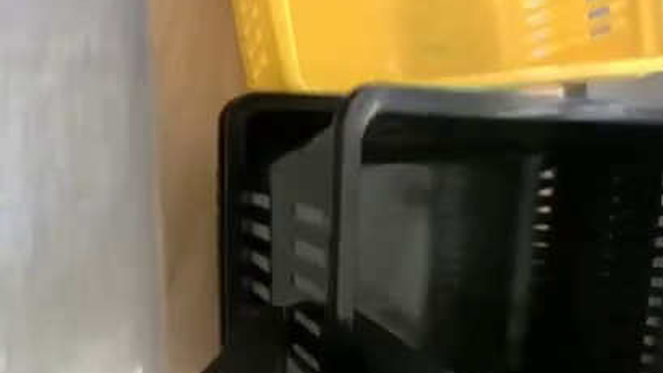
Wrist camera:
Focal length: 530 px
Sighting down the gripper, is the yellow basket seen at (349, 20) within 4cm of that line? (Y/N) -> N.
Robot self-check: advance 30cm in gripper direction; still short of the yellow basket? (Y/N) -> N.
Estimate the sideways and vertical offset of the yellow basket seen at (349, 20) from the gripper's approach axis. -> Right: 2.5cm, up: 6.9cm.
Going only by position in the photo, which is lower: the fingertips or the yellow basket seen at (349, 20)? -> The fingertips.
